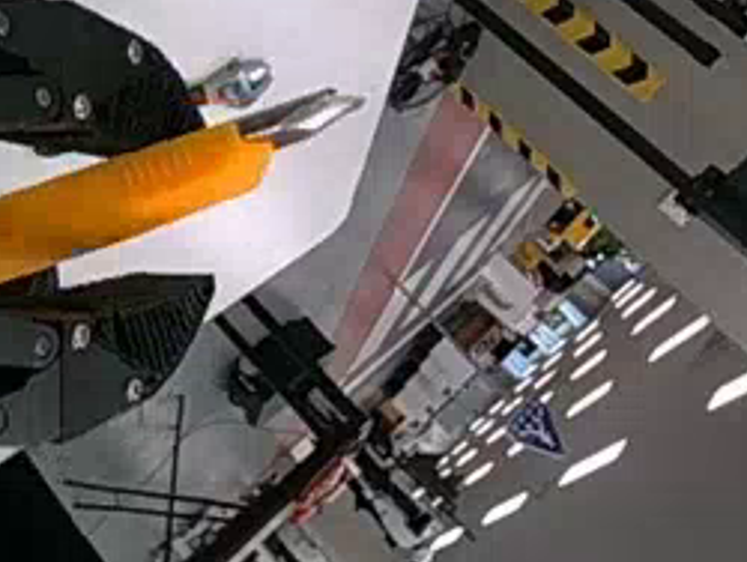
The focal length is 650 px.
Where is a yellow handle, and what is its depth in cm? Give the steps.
Pixel: (64, 216)
Edge pixels: (75, 171), (100, 248)
Apparent size = √((100 - 75)² + (248 - 171)²) = 81 px
True size ≈ 2.1 cm
Depth = focal length × true size / apparent size = 650 × 2.1 / 81 = 16.9 cm
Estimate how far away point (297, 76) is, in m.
0.597
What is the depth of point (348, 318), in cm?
592.6
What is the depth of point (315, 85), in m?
0.633
